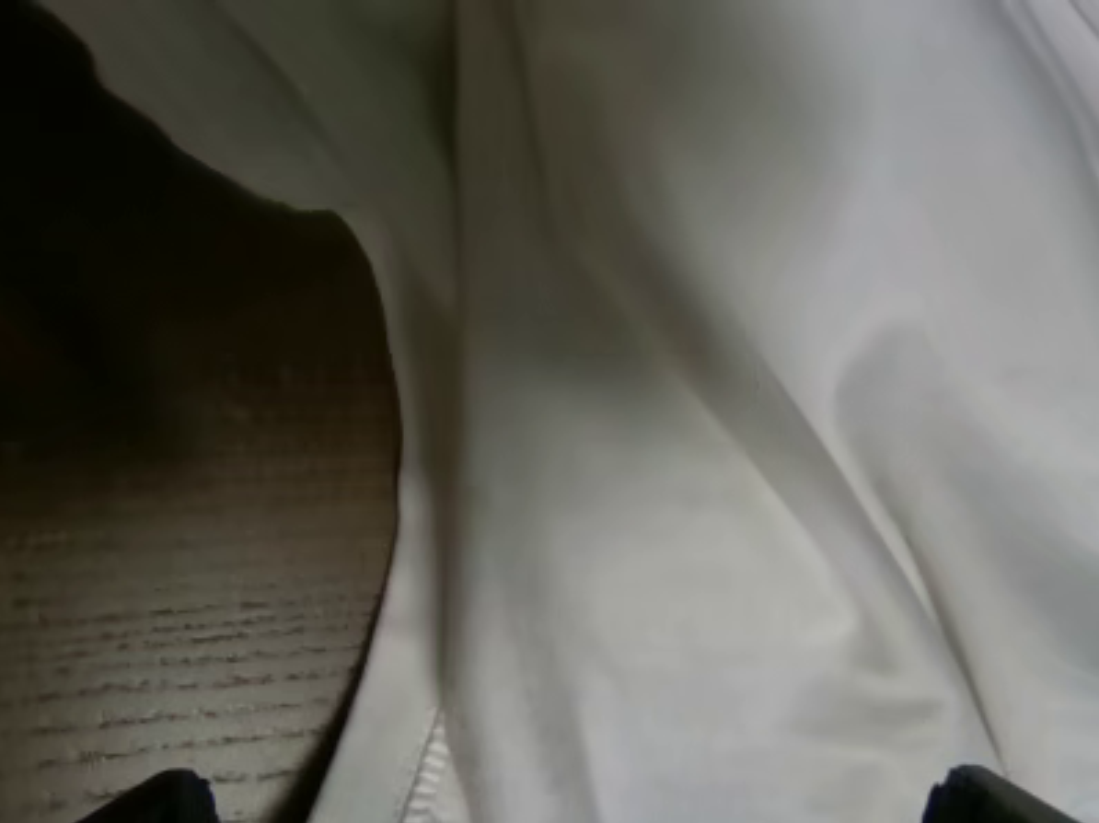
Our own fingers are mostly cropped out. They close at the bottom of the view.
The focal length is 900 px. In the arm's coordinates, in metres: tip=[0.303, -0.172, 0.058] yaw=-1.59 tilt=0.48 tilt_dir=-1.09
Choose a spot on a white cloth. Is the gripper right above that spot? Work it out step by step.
White cloth: at (920, 305)
Where the gripper would land: (411, 615)
Offset right in the picture: about 0.096 m
Offset up in the picture: about 0.052 m
Picture right, in the arm's axes = (cos(yaw), sin(yaw)) = (cos(-1.59), sin(-1.59)) = (-0.019, -1.000)
Picture up, in the arm's axes = (-sin(yaw), cos(yaw)) = (1.000, -0.019)
Move = offset right * picture right + offset up * picture up = 0.096 * (-0.019, -1.000) + 0.052 * (1.000, -0.019) = (0.050, -0.097) m
New position = tip + move = (0.303, -0.172) + (0.050, -0.097) = (0.353, -0.269) m
Length of the move = sqrt(0.050^2 + (-0.097)^2) = 0.109 m
Lined up (within 0.02 m)? 0.109 >= 0.02, so no
